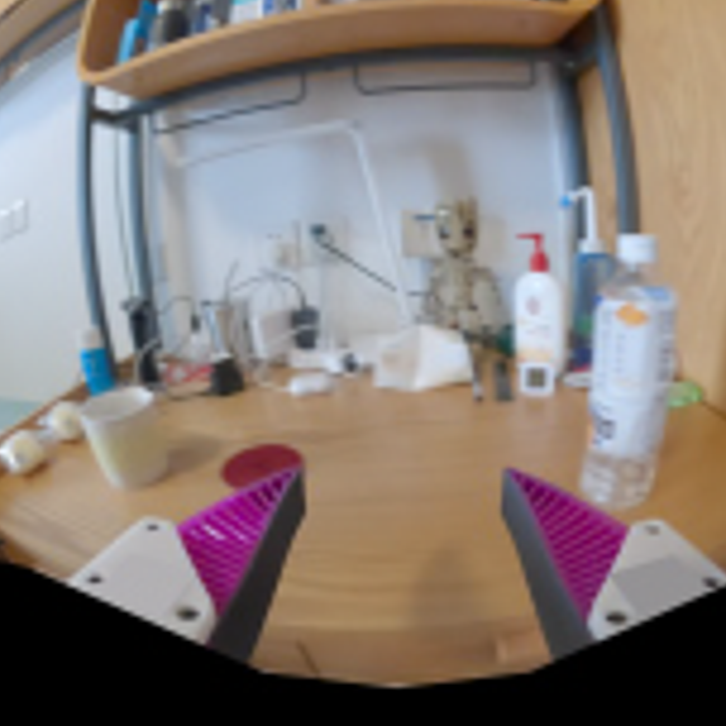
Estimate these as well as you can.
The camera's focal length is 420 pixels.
### the depth at the wooden shelf near [341, 31]? Report lengths in cm.
62.9

### Work out how far the point at [647, 150] is from the camera's viewpoint. Report lengths in cm.
54.9

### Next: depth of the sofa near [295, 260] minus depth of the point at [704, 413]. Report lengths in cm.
no sofa in view

### Compute the depth of the light green cup in camera coordinates. Report lengths in cm.
46.4

### wooden table visible?
yes

### Work out how far the point at [279, 97] is from the camera's viewpoint. Report lengths in cm.
87.1

